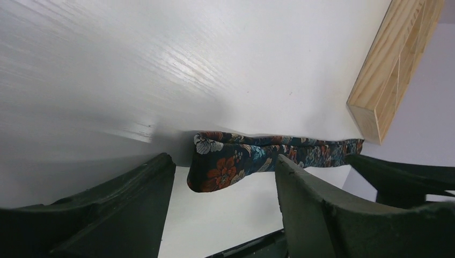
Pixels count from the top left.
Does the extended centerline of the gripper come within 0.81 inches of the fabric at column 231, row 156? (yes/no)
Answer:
yes
